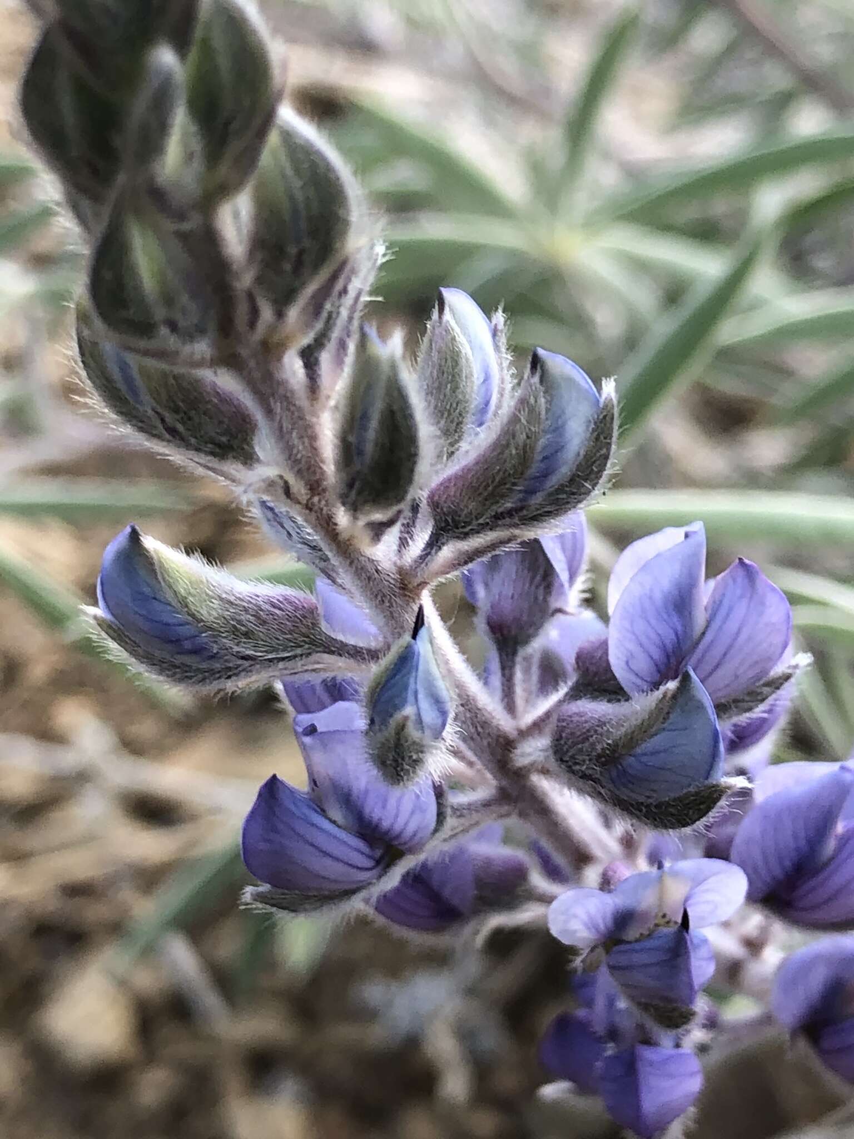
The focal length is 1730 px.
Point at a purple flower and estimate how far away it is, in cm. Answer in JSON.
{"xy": [331, 819], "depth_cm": 7.3}
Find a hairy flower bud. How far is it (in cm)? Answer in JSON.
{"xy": [209, 620], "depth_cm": 7.0}
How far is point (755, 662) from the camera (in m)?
0.074
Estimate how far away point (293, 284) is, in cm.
6.2
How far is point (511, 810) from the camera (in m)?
0.079
